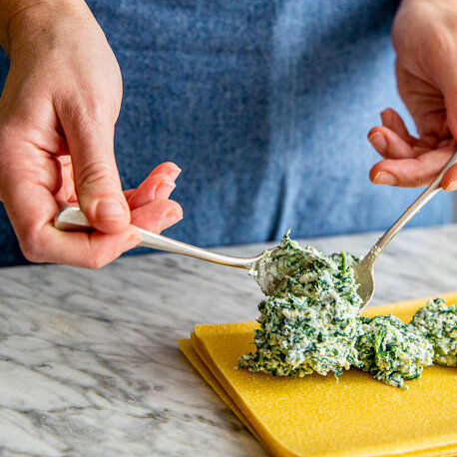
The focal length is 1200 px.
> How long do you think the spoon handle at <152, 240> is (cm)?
Looks like 13.5 cm.
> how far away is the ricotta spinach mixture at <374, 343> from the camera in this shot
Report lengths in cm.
Around 85.1 cm.
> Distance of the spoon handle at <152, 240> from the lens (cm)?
It's roughly 80.8 cm from the lens.
